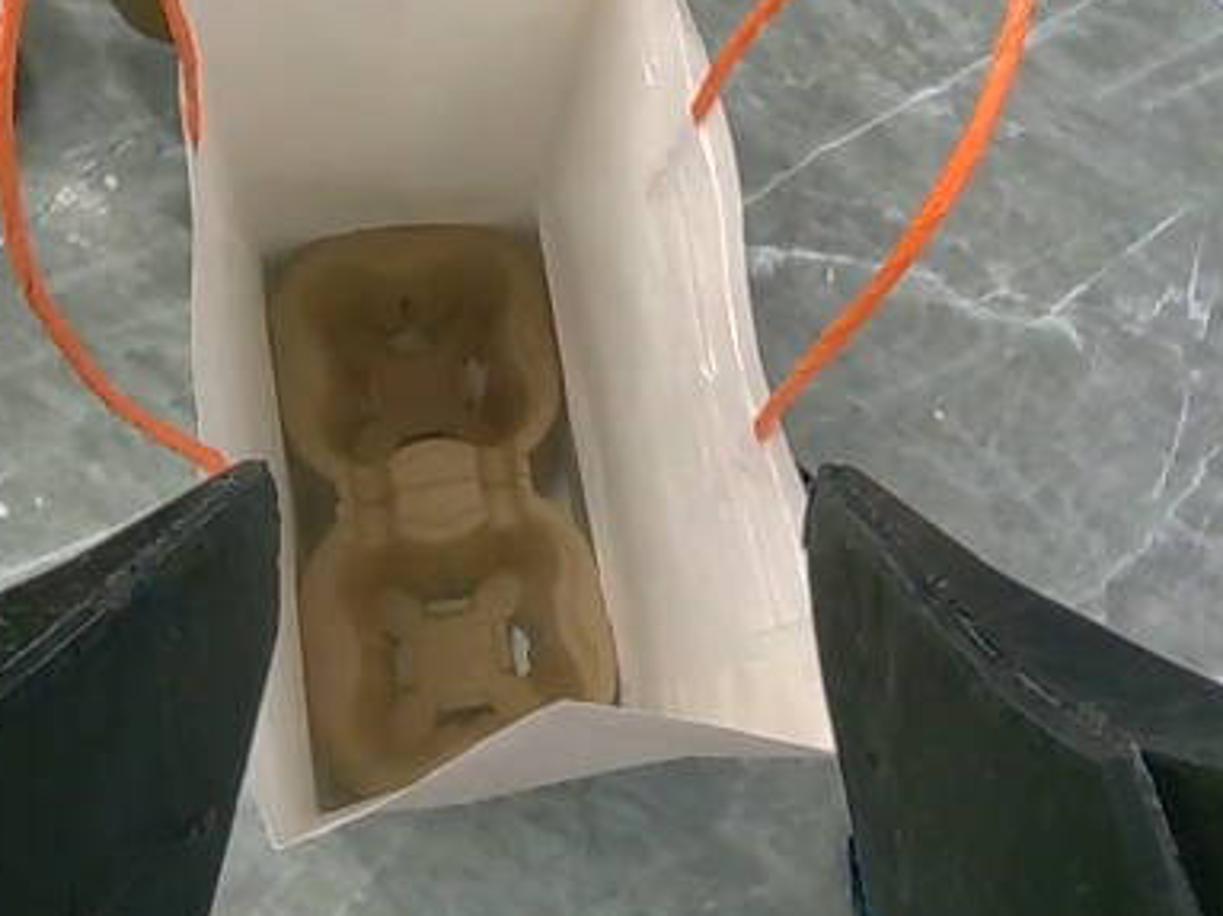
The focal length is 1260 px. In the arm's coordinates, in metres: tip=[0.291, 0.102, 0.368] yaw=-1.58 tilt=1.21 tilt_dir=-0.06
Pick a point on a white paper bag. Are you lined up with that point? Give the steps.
White paper bag: pixel (391, 27)
Going straight down, the gripper lands at: (469, 678)
Offset right in the picture ≈ -0.031 m
Offset up in the picture ≈ 0.158 m
Picture right, in the arm's axes = (cos(yaw), sin(yaw)) = (cos(-1.58), sin(-1.58)) = (-0.009, -1.000)
Picture up, in the arm's axes = (-sin(yaw), cos(yaw)) = (1.000, -0.009)
Move = offset right × picture right + offset up × picture up = -0.031 × (-0.009, -1.000) + 0.158 × (1.000, -0.009) = (0.158, 0.030) m
Goal = tip + move = (0.291, 0.102) + (0.158, 0.030) = (0.449, 0.132) m
Distance to move = √(0.158² + 0.030²) = 0.161 m
Lined up (within 0.02 m)? 0.161 ≥ 0.02, so no
